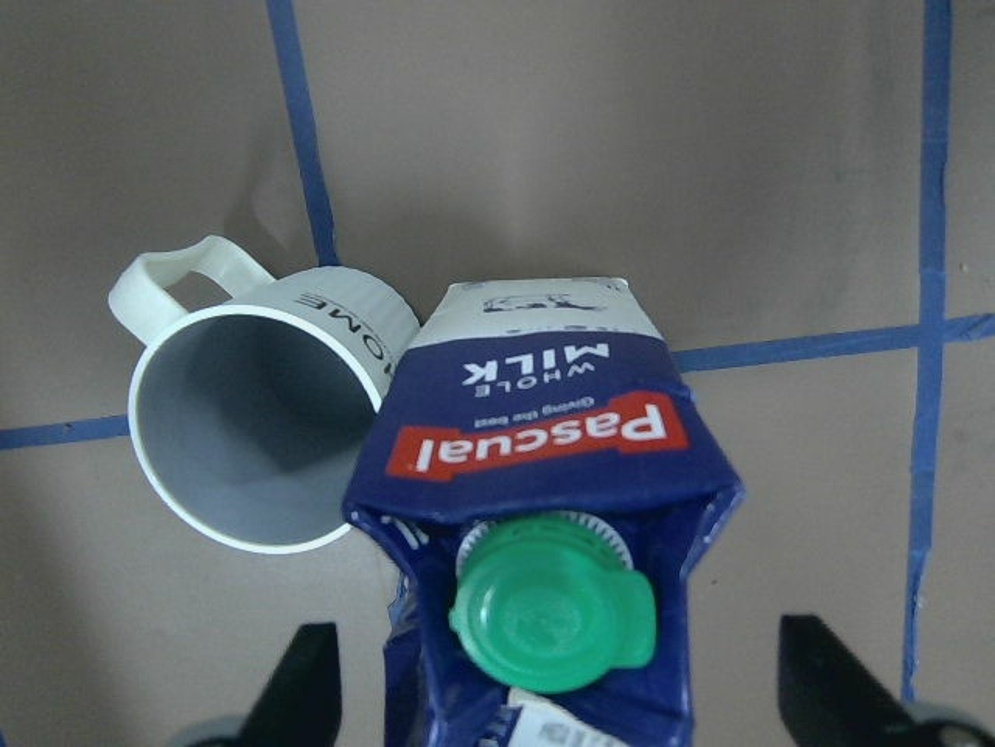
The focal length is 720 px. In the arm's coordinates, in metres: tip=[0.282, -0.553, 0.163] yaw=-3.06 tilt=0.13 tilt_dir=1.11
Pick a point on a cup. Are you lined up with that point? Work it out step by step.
Cup: pixel (257, 392)
Spot straight below the gripper: (553, 634)
Gap right in the image ≈ -0.124 m
Gap up in the image ≈ 0.019 m
Image right, in the arm's axes = (cos(yaw), sin(yaw)) = (cos(-3.06), sin(-3.06)) = (-0.997, -0.082)
Image up, in the arm's axes = (-sin(yaw), cos(yaw)) = (0.082, -0.997)
Move = gap right * image right + gap up * image up = -0.124 * (-0.997, -0.082) + 0.019 * (0.082, -0.997) = (0.125, -0.009) m
Target = tip + move = (0.282, -0.553) + (0.125, -0.009) = (0.407, -0.562) m
Distance to move = sqrt(0.125^2 + (-0.009)^2) = 0.125 m
Lined up (within 0.02 m)? 0.125 >= 0.02, so no
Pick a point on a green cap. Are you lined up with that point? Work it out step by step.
Green cap: pixel (551, 610)
Spot straight below the gripper: (553, 634)
Gap right in the image ≈ 0.000 m
Gap up in the image ≈ 0.025 m
Image right, in the arm's axes = (cos(yaw), sin(yaw)) = (cos(-3.06), sin(-3.06)) = (-0.997, -0.082)
Image up, in the arm's axes = (-sin(yaw), cos(yaw)) = (0.082, -0.997)
Move = gap right * image right + gap up * image up = 0.000 * (-0.997, -0.082) + 0.025 * (0.082, -0.997) = (0.002, -0.025) m
Target = tip + move = (0.282, -0.553) + (0.002, -0.025) = (0.284, -0.578) m
Distance to move = sqrt(0.002^2 + (-0.025)^2) = 0.025 m
Lined up (within 0.02 m)? 0.025 >= 0.02, so no
